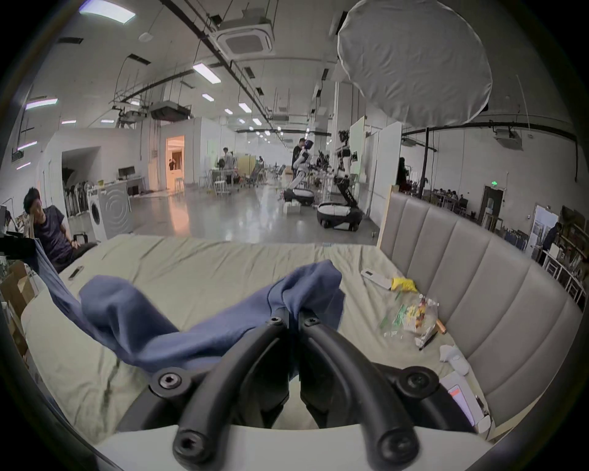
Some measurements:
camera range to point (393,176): 2.20 m
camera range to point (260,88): 5.49 m
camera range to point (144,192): 5.15 m
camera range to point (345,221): 2.54 m
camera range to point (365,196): 3.47 m
